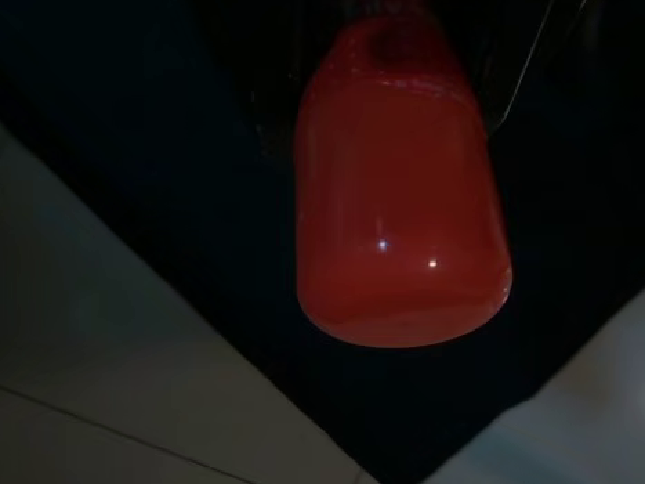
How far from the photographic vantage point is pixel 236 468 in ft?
2.682

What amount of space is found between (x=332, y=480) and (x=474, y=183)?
33.04 inches

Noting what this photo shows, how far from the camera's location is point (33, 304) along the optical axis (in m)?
0.791

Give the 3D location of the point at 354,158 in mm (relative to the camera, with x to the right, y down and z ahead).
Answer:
(4, -10, 65)

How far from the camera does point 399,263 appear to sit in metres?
0.063

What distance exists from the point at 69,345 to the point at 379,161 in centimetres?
84.1

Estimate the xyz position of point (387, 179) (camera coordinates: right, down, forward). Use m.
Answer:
(0.007, -0.007, 0.064)

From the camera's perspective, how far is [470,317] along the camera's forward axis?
0.226ft

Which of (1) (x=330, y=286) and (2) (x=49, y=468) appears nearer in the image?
(1) (x=330, y=286)

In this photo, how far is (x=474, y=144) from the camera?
0.068 meters

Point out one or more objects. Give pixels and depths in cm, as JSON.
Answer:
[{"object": "red-orange bottle", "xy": [397, 224], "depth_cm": 6.2}]

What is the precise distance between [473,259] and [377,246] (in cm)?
1.1

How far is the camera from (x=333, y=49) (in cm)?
7.3

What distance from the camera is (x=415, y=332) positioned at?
0.242 feet

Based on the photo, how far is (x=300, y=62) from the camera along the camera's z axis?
0.231 feet

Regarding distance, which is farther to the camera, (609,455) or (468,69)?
(609,455)

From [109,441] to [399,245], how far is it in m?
0.875

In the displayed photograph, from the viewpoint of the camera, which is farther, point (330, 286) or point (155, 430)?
point (155, 430)
